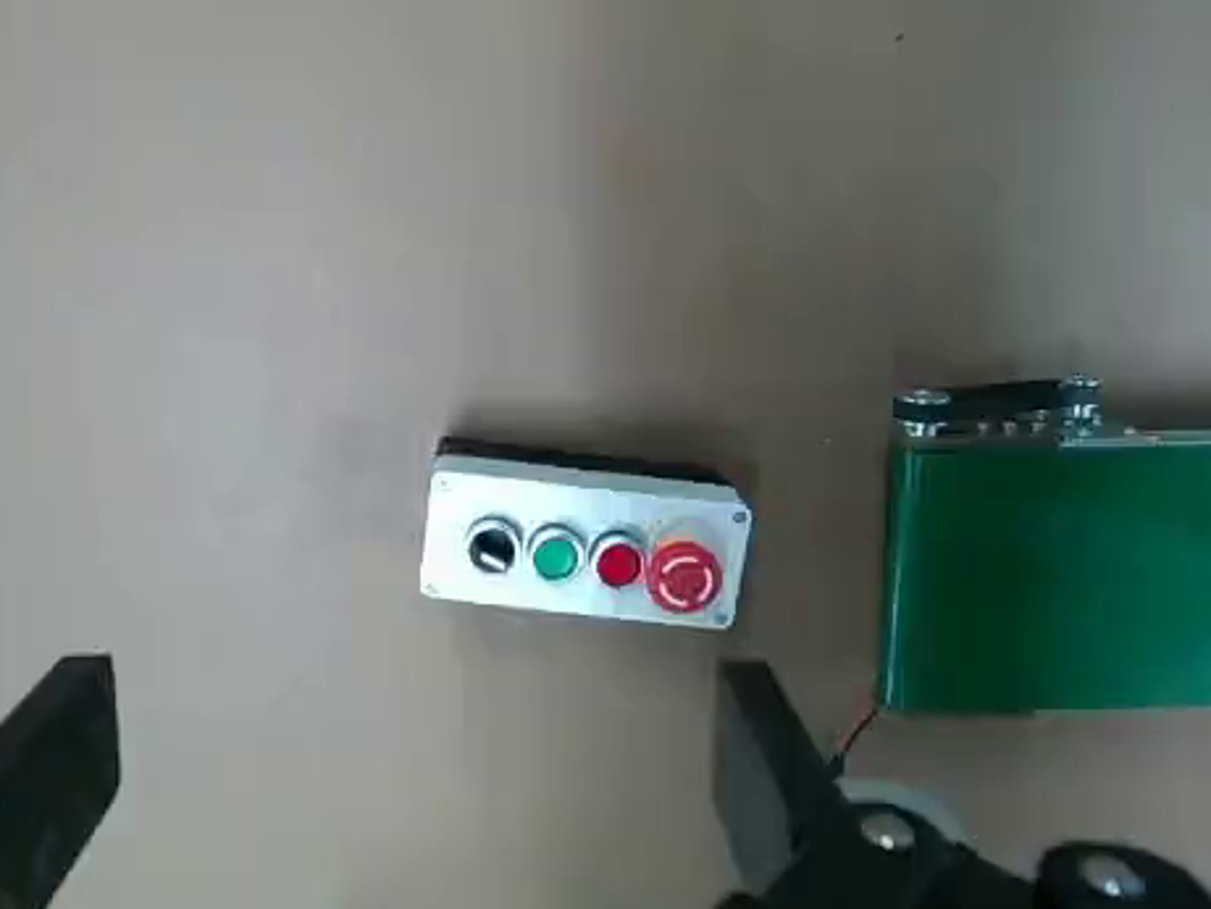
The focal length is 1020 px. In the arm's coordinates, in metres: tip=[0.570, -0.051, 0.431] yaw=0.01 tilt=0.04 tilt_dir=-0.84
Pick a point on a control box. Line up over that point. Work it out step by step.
Control box: at (539, 529)
Going straight down, the gripper lands at: (456, 316)
Offset right in the image ≈ 0.044 m
Offset up in the image ≈ -0.104 m
Image right, in the arm's axes = (cos(yaw), sin(yaw)) = (cos(0.01), sin(0.01)) = (1.000, 0.010)
Image up, in the arm's axes = (-sin(yaw), cos(yaw)) = (-0.010, 1.000)
Move = offset right · image right + offset up · image up = 0.044 · (1.000, 0.010) + (-0.104) · (-0.010, 1.000) = (0.045, -0.104) m
Goal = tip + move = (0.570, -0.051) + (0.045, -0.104) = (0.615, -0.155) m
Length of the move = √(0.045² + (-0.104)²) = 0.113 m
Lined up to begin with (within 0.02 m)? 0.113 ≥ 0.02, so no
